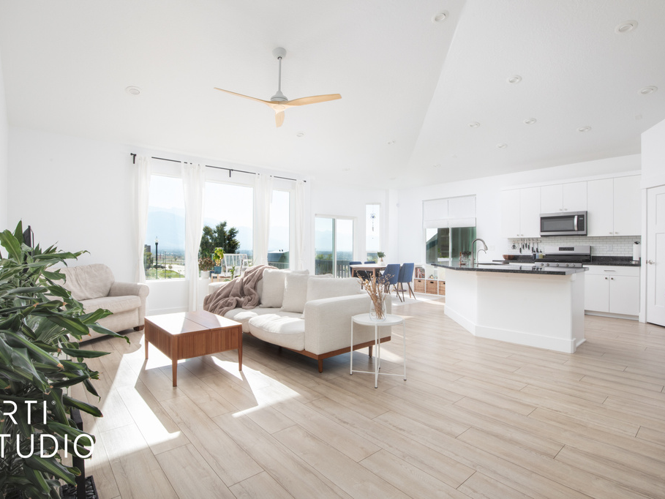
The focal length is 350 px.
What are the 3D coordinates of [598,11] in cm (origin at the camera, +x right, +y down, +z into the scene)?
(219, -196, 294)

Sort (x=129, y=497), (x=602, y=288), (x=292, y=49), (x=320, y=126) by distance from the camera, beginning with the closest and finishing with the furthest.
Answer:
(x=129, y=497) → (x=292, y=49) → (x=320, y=126) → (x=602, y=288)

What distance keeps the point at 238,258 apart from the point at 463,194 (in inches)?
219

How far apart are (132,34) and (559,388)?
469 cm

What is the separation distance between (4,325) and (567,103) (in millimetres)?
5677

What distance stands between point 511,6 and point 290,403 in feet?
11.9

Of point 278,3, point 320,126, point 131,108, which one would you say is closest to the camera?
point 278,3

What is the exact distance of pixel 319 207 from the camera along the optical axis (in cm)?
896

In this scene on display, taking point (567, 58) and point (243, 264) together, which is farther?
point (243, 264)

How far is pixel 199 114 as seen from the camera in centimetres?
464

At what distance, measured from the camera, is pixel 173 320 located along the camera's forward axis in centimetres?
352

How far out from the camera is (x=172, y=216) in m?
6.39

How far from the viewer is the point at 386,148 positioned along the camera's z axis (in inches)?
248

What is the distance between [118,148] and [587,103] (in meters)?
6.85

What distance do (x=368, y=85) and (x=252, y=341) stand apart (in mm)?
3384

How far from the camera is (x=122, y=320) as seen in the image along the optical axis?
4454mm

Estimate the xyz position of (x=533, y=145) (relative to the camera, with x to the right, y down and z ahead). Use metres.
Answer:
(3.38, -1.76, 5.98)

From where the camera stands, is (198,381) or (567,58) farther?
(567,58)

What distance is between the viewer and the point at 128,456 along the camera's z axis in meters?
1.91

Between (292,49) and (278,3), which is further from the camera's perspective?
(292,49)

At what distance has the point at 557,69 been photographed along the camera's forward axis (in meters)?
3.79

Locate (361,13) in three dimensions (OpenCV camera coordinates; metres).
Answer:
(0.23, -1.95, 2.91)

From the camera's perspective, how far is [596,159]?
263 inches
